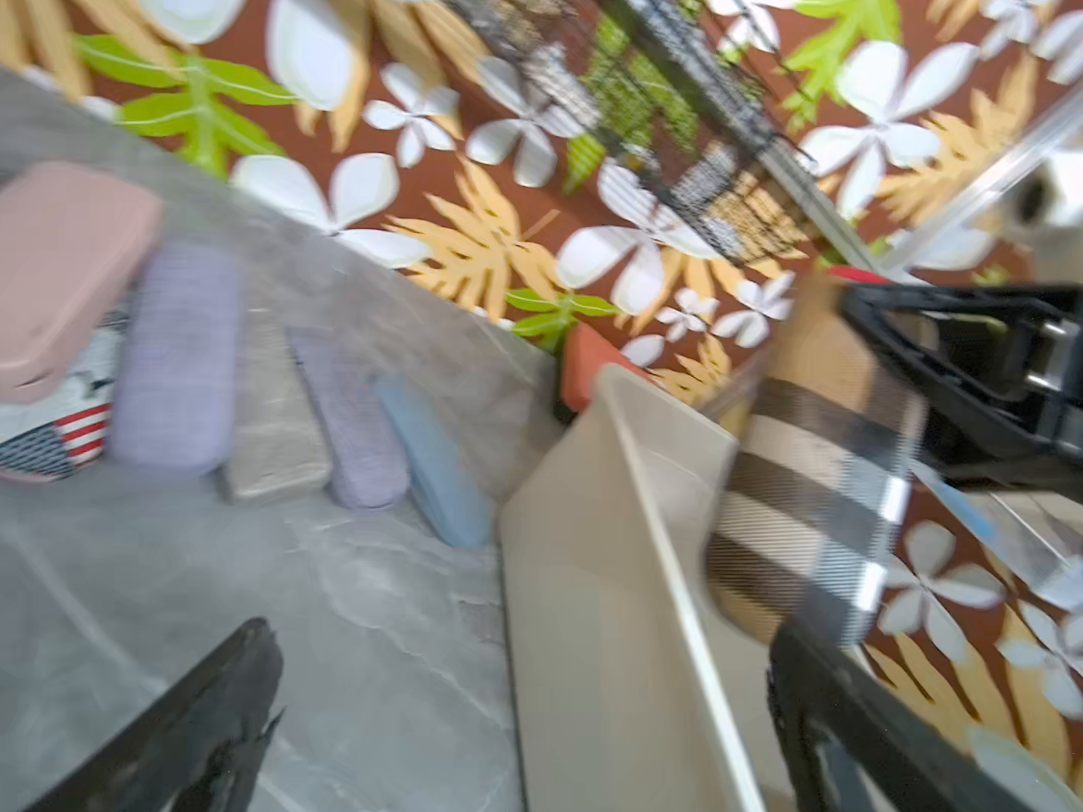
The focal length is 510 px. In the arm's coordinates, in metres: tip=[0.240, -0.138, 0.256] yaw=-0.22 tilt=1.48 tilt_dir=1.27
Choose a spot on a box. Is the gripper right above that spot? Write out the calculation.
Box: at (585, 580)
Where the gripper would land: below the picture
Error right in the picture ≈ 0.167 m
Error up in the picture ≈ 0.158 m
Picture right, in the arm's axes = (cos(yaw), sin(yaw)) = (cos(-0.22), sin(-0.22)) = (0.976, -0.218)
Picture up, in the arm's axes = (-sin(yaw), cos(yaw)) = (0.218, 0.976)
Move = error right × picture right + error up × picture up = 0.167 × (0.976, -0.218) + 0.158 × (0.218, 0.976) = (0.197, 0.118) m
New position = tip + move = (0.240, -0.138) + (0.197, 0.118) = (0.437, -0.020) m
Distance to move = √(0.197² + 0.118²) = 0.230 m
Lined up (within 0.02 m)? 0.230 ≥ 0.02, so no
